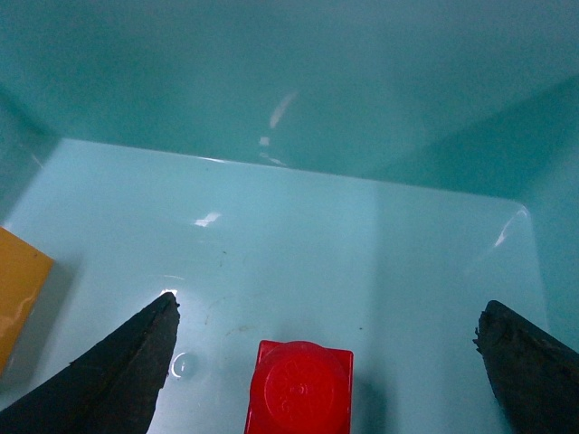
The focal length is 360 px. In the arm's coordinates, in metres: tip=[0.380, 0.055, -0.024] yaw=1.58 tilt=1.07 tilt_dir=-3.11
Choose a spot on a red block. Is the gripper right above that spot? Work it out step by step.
Red block: pixel (298, 389)
Spot straight below the gripper: (322, 352)
Gap right in the picture: about -0.007 m
Gap up in the picture: about -0.021 m
Picture right, in the arm's axes = (cos(yaw), sin(yaw)) = (cos(1.58), sin(1.58)) = (-0.009, 1.000)
Picture up, in the arm's axes = (-sin(yaw), cos(yaw)) = (-1.000, -0.009)
Move = gap right * picture right + gap up * picture up = -0.007 * (-0.009, 1.000) + (-0.021) * (-1.000, -0.009) = (0.021, -0.007) m
Target = tip + move = (0.380, 0.055) + (0.021, -0.007) = (0.401, 0.048) m
Length of the move = sqrt(0.021^2 + (-0.007)^2) = 0.022 m
Lined up (within 0.02 m)? 0.022 >= 0.02, so no
